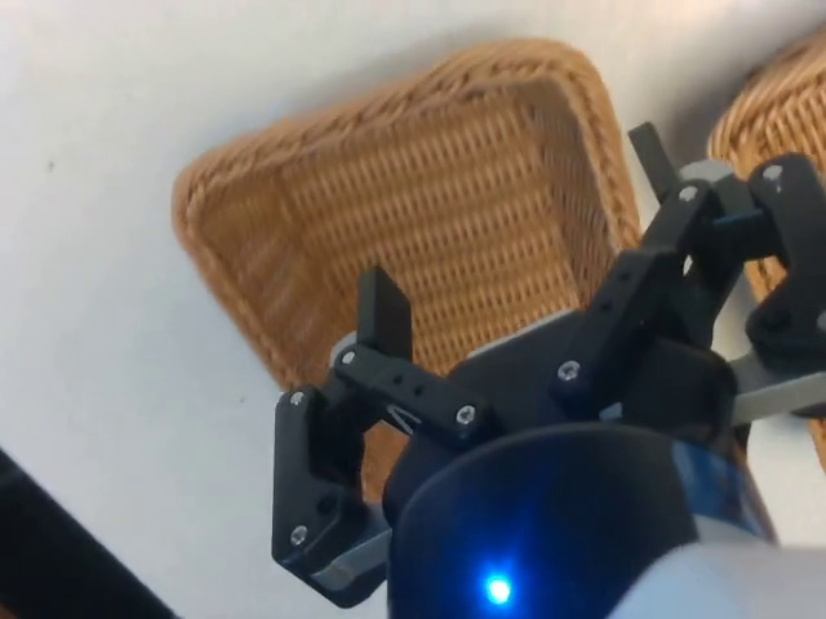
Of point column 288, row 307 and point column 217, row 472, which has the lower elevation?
point column 217, row 472

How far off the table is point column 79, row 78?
0.0 inches

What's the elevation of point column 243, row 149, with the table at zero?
2.4 inches

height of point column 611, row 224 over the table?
2.5 inches

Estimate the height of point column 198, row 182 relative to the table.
2.5 inches

